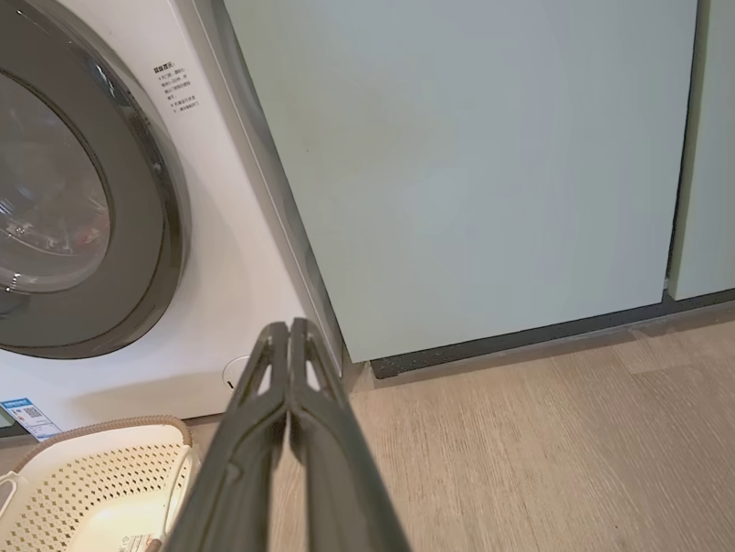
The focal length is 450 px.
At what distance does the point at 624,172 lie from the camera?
53.5 cm

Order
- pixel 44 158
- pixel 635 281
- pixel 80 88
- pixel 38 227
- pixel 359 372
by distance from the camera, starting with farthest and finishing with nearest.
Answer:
1. pixel 359 372
2. pixel 635 281
3. pixel 38 227
4. pixel 44 158
5. pixel 80 88

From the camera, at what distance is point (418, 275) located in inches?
23.18

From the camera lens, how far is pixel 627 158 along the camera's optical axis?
1.723 feet

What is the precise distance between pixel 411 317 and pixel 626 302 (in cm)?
27.9

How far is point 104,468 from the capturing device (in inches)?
24.03

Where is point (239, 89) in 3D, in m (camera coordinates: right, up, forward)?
(-0.131, 0.193, 0.439)

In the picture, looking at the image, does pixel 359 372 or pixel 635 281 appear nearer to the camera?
pixel 635 281

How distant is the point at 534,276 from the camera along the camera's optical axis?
60.6 centimetres

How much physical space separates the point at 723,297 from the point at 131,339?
788mm

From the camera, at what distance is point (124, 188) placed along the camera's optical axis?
0.44 metres

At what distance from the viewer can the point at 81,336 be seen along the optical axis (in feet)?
1.82

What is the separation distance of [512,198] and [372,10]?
0.26 m

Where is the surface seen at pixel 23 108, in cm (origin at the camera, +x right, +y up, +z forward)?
(-37.0, 18.3, 41.4)

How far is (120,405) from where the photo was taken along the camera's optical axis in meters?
0.70

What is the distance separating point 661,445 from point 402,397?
0.32 m

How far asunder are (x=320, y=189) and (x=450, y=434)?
1.252 feet

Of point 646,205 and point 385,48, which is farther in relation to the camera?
point 646,205

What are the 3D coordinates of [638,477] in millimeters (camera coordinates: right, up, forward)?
(301, -226, 555)

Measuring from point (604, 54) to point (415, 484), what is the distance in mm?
526

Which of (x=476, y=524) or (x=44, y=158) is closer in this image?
(x=44, y=158)

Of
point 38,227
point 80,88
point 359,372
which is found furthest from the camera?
point 359,372

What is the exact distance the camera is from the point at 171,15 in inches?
14.96
